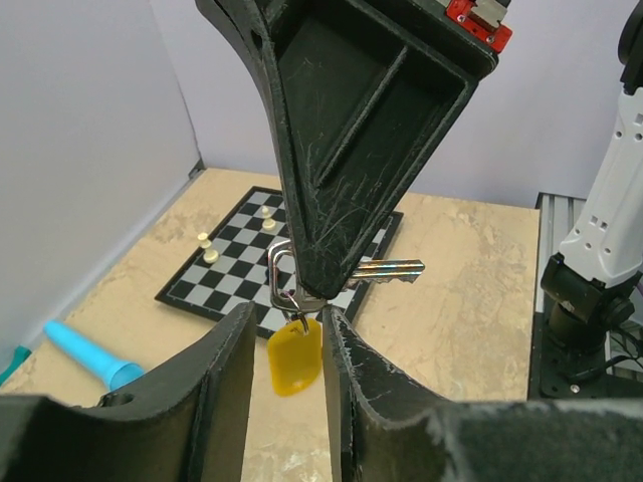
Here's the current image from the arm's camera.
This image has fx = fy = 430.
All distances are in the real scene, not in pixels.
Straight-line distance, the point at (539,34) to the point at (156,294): 69.9 centimetres.
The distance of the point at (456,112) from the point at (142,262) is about 76.1 centimetres.
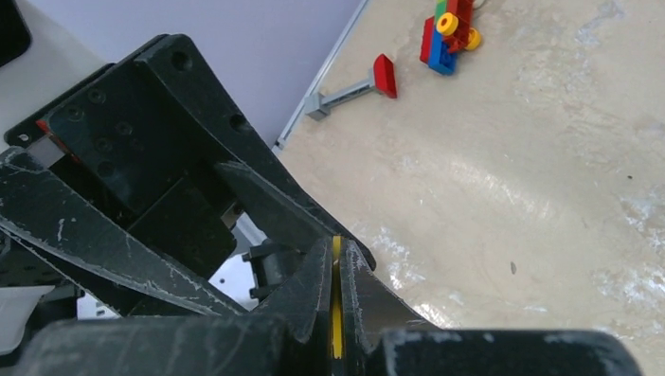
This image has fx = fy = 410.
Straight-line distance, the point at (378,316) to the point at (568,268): 44.7 centimetres.
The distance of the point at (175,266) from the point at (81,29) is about 52.3 centimetres.
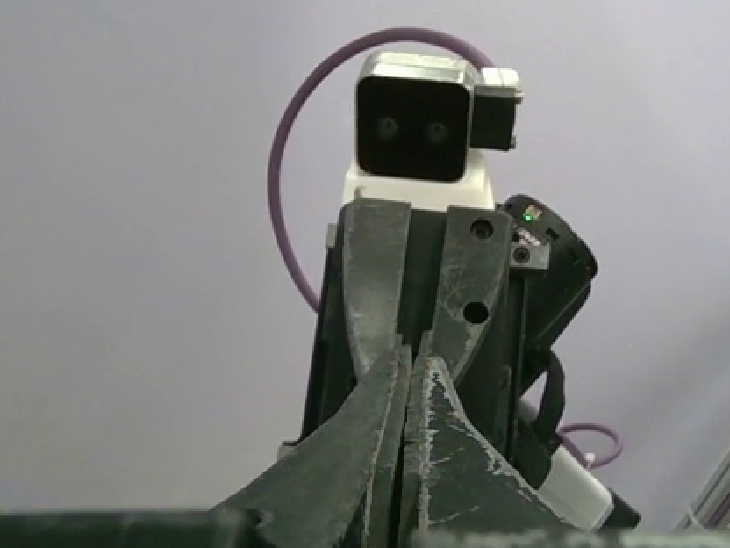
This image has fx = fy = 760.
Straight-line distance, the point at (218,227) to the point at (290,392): 19.9 centimetres.
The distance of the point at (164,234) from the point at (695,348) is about 59.4 centimetres.
